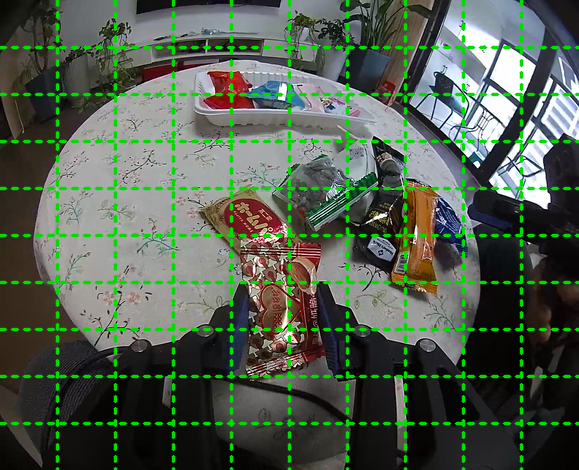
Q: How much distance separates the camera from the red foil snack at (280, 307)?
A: Approximately 11.1cm.
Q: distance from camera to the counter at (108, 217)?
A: The depth is 15.8cm.
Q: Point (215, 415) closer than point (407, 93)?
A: Yes
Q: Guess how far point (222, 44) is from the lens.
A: I'd say 149.8cm.
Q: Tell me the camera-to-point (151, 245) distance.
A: I'd say 15.2cm.
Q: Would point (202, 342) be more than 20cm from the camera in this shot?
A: No
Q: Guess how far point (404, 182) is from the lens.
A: About 18.8cm from the camera.
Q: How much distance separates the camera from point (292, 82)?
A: The camera is 38.6cm from point (292, 82).
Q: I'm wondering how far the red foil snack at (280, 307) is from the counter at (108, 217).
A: I'd say 17.1cm.
